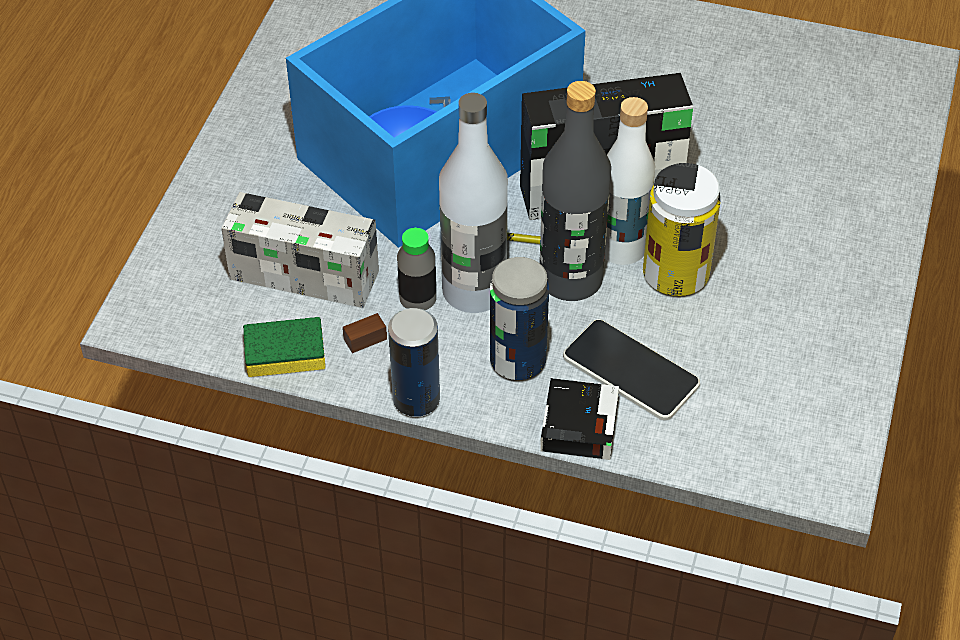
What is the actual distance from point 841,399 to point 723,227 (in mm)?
284

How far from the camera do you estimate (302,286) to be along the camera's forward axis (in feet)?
6.852

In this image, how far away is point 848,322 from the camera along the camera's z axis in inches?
81.61

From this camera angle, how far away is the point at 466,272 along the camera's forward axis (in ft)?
6.657

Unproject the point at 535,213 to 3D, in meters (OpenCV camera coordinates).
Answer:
(0.068, -0.130, 2.168)

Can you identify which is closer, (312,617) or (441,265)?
(312,617)

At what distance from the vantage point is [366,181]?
83.46 inches

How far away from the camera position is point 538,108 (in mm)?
2074

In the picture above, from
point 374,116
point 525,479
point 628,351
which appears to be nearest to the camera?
point 628,351

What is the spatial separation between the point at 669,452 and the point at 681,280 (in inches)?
8.82

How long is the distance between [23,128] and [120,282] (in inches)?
53.34

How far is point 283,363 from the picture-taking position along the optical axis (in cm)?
201.2

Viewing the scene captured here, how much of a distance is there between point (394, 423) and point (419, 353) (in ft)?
0.425

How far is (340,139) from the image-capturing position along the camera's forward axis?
6.937 feet

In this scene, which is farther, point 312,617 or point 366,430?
point 366,430

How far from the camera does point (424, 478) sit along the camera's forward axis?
2.850 metres

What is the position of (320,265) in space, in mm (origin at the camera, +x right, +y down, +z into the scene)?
(-183, -63, 2049)
